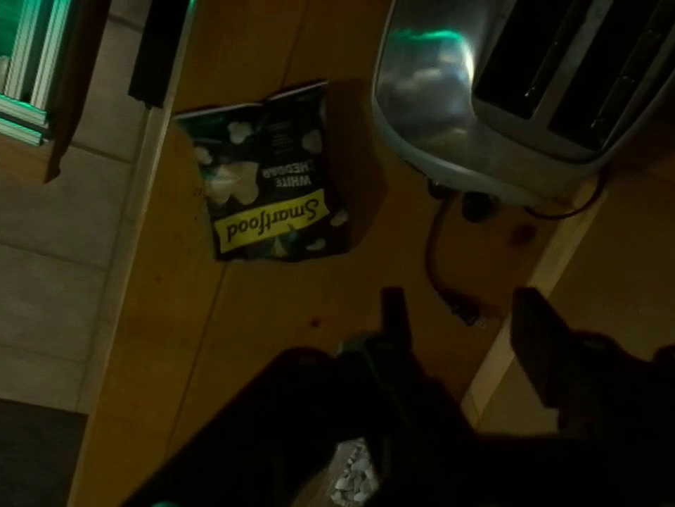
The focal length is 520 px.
<question>What's the camera's distance to point [108, 91]? Don't use digits.</question>
<answer>fifty inches</answer>
<question>is point [140, 84] closer than 28 inches to the camera
Reply YES or NO.</question>
<answer>NO</answer>
<question>What's the range from the camera to point [12, 411]? Don't use digits.</question>
<answer>sixty-four inches</answer>
<question>Distance of the black packet at [271, 175] from the lens? Don't use digits.</question>
<answer>eighteen inches</answer>
<question>Given point [252, 365] and point [324, 246], return the one farther from the camera.</question>
<answer>point [252, 365]</answer>
